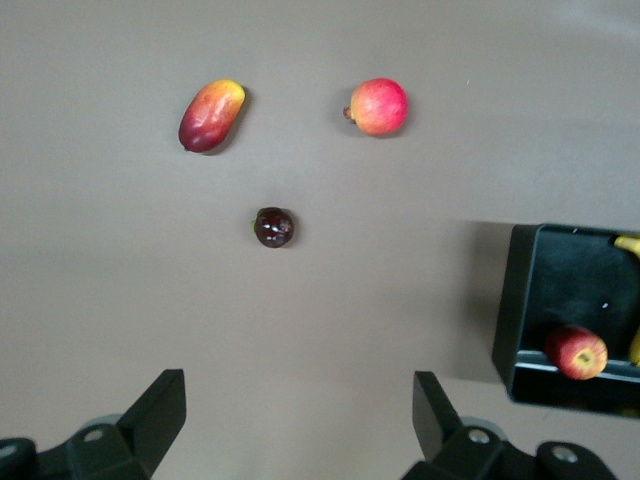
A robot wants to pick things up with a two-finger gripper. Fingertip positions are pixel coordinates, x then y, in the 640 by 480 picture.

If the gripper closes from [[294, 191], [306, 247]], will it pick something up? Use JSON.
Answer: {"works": false, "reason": "slips"}

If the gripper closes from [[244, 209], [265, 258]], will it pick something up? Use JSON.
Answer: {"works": false, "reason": "slips"}

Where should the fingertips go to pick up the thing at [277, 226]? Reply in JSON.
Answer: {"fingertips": [[265, 200], [285, 251]]}

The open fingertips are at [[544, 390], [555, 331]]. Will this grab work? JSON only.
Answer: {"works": false, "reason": "slips"}

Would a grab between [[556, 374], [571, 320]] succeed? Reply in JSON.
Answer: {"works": true}

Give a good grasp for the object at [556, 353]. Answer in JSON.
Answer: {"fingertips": [[563, 378], [577, 318]]}

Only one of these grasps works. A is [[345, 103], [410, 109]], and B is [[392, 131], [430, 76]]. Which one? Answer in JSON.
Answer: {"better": "A", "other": "slips"}

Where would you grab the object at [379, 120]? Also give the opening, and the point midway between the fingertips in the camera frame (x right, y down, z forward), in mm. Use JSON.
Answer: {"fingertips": [[345, 103], [410, 111]], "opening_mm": 90, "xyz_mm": [75, -189, 536]}

